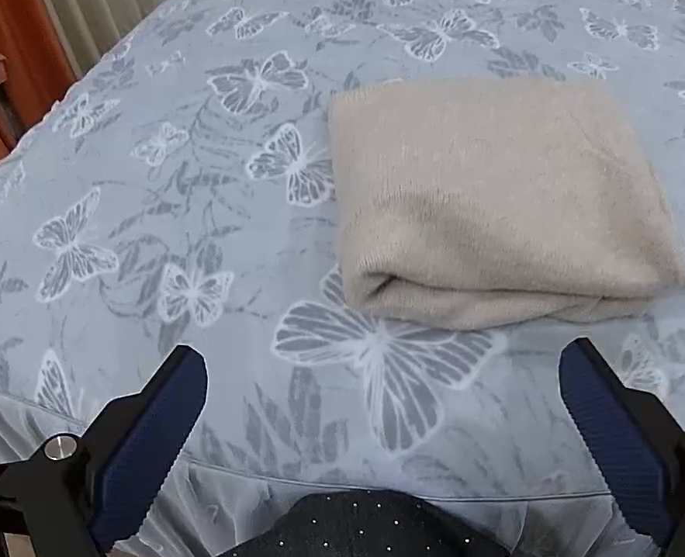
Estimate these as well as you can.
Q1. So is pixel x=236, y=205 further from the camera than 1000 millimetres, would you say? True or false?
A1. False.

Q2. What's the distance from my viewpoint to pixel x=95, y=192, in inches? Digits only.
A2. 18.4

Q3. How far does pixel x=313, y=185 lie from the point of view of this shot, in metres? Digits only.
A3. 0.427

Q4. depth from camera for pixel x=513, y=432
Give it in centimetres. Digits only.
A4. 27.8

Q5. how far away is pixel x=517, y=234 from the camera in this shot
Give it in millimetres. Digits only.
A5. 278

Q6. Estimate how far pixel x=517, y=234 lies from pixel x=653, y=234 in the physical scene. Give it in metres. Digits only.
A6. 0.096

